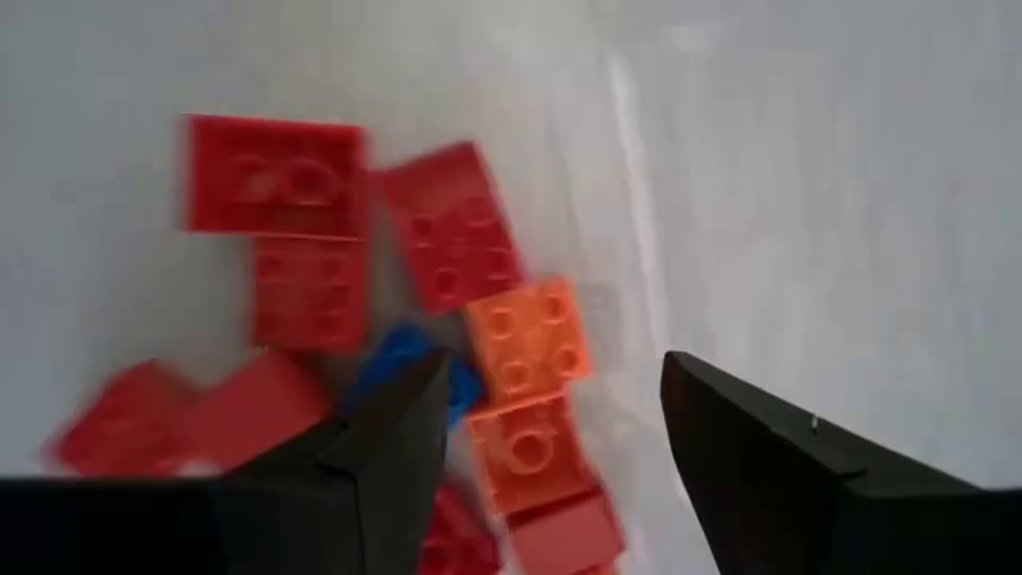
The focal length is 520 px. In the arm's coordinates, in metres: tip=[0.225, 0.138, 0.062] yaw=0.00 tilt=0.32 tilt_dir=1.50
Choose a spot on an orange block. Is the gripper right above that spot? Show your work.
Orange block: at (522, 321)
Where the gripper would land: (540, 343)
Offset right in the image ≈ -0.005 m
Offset up in the image ≈ 0.006 m
Image right, in the arm's axes = (cos(yaw), sin(yaw)) = (cos(0.00), sin(0.00)) = (1.000, 0.000)
Image up, in the arm's axes = (-sin(yaw), cos(yaw)) = (0.000, 1.000)
Move = offset right * image right + offset up * image up = -0.005 * (1.000, 0.000) + 0.006 * (0.000, 1.000) = (-0.005, 0.006) m
Goal = tip + move = (0.225, 0.138) + (-0.005, 0.006) = (0.220, 0.144) m
Length of the move = sqrt((-0.005)^2 + 0.006^2) = 0.008 m
Lined up (within 0.02 m)? 0.008 < 0.02, so yes
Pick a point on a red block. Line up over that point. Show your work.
Red block: at (455, 241)
Where the gripper would land: (540, 343)
Offset right in the image ≈ -0.024 m
Offset up in the image ≈ 0.029 m
Image right, in the arm's axes = (cos(yaw), sin(yaw)) = (cos(0.00), sin(0.00)) = (1.000, 0.000)
Image up, in the arm's axes = (-sin(yaw), cos(yaw)) = (0.000, 1.000)
Move = offset right * image right + offset up * image up = -0.024 * (1.000, 0.000) + 0.029 * (0.000, 1.000) = (-0.024, 0.029) m
Goal = tip + move = (0.225, 0.138) + (-0.024, 0.029) = (0.201, 0.167) m
Length of the move = sqrt((-0.024)^2 + 0.029^2) = 0.038 m
Lined up before moving (within 0.02 m)? 0.038 >= 0.02, so no
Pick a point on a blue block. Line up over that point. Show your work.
Blue block: at (406, 345)
Where the gripper would land: (540, 343)
Offset right in the image ≈ -0.039 m
Offset up in the image ≈ -0.001 m
Image right, in the arm's axes = (cos(yaw), sin(yaw)) = (cos(0.00), sin(0.00)) = (1.000, 0.000)
Image up, in the arm's axes = (-sin(yaw), cos(yaw)) = (0.000, 1.000)
Move = offset right * image right + offset up * image up = -0.039 * (1.000, 0.000) + (-0.001) * (0.000, 1.000) = (-0.039, -0.001) m
Goal = tip + move = (0.225, 0.138) + (-0.039, -0.001) = (0.186, 0.137) m
Length of the move = sqrt((-0.039)^2 + (-0.001)^2) = 0.039 m
Lined up before moving (within 0.02 m)? 0.039 >= 0.02, so no
